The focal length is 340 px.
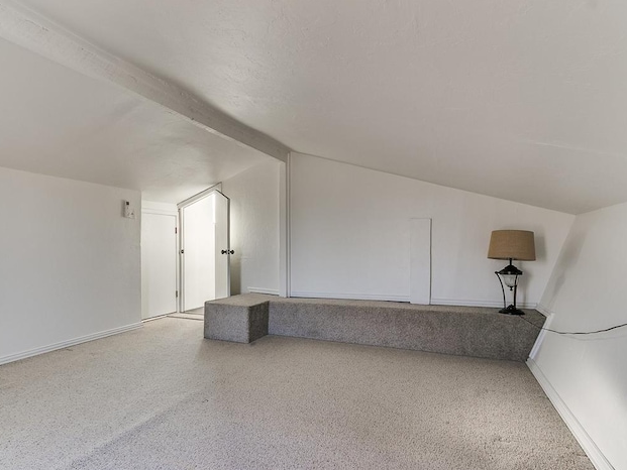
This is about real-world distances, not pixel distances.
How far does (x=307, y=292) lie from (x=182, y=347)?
5.55 ft

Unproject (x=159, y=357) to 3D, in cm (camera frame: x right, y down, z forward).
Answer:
(-156, 124, 347)

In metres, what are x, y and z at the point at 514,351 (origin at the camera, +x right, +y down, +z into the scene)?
(1.96, 1.14, 3.32)

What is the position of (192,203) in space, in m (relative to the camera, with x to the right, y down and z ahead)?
(-1.99, -0.52, 5.66)

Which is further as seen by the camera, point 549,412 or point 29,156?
point 29,156

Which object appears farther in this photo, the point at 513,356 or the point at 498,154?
the point at 513,356

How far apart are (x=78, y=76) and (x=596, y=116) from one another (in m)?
2.97

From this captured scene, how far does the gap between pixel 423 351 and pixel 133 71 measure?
3.60 meters

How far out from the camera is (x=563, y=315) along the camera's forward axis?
2801 mm

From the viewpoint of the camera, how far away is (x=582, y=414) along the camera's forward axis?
1.98m

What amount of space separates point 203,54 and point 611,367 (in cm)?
281

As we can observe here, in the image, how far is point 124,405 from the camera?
2.41 metres

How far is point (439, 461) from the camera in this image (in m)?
1.77

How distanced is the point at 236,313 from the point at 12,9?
3148 millimetres

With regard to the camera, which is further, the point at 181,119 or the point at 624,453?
the point at 181,119

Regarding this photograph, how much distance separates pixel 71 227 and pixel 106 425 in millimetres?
2524

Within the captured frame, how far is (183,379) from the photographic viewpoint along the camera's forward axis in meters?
2.89

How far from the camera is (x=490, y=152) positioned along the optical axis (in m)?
2.25

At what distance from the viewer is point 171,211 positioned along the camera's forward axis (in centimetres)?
554

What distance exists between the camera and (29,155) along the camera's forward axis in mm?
3150

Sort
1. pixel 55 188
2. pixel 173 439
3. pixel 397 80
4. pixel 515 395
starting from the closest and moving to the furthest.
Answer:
pixel 397 80
pixel 173 439
pixel 515 395
pixel 55 188

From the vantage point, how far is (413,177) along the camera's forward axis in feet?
13.3

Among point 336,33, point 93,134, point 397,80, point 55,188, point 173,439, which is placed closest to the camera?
point 336,33
